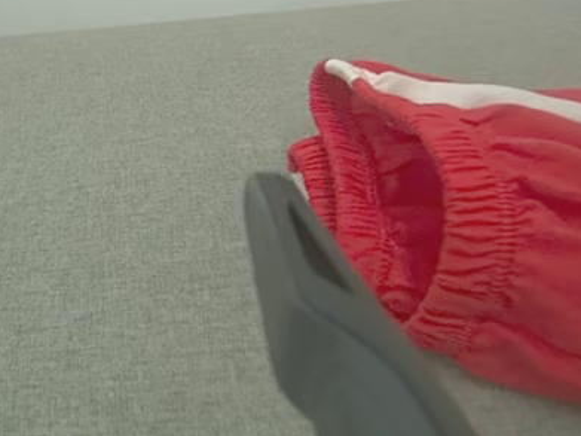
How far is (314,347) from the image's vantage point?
0.088 m

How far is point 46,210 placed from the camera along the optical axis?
28.9 cm

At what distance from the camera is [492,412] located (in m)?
0.238

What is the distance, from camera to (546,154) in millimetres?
241

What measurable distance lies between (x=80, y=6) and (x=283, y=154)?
373 mm

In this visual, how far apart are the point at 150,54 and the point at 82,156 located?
0.391ft

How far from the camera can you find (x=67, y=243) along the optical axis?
0.899ft

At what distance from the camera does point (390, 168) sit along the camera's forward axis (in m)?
0.260

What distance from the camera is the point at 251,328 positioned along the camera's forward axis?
0.251 metres

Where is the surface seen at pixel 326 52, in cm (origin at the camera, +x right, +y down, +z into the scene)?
(1.9, -9.3, 41.7)

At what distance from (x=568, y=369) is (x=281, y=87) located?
0.200 m

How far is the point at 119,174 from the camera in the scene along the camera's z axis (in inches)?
12.22

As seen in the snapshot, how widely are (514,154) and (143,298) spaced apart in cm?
12.9

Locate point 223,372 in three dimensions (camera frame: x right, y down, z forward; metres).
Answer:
(-0.022, 0.050, 0.237)

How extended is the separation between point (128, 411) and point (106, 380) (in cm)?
1.4

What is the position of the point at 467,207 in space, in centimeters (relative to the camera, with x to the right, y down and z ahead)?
(4.8, -0.3, 22.1)

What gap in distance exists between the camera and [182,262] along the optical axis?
27.1 centimetres
